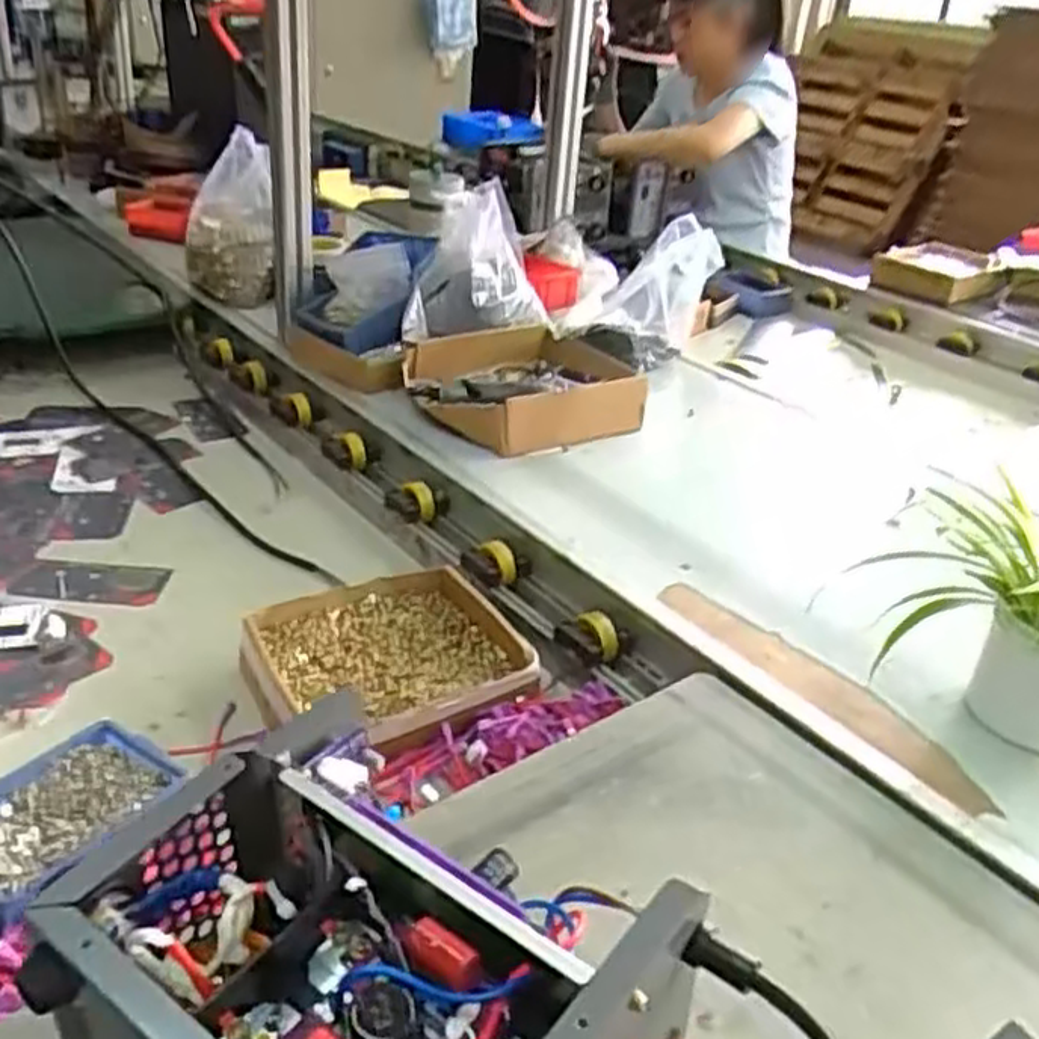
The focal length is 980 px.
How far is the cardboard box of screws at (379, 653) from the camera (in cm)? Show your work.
Edges: (260, 713), (527, 639)
Real size: about 24.1 cm
Apparent size = sqrt((527 - 260)^2 + (713 - 639)^2) = 277 px
Depth = focal length * real size / apparent size = 980 * 24.1 / 277 = 85.3 cm
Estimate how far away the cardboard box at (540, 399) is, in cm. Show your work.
Edges: (418, 410), (646, 375)
Real size: about 28.7 cm
Apparent size = sqrt((646 - 418)^2 + (410 - 375)^2) = 231 px
Depth = focal length * real size / apparent size = 980 * 28.7 / 231 = 121.8 cm
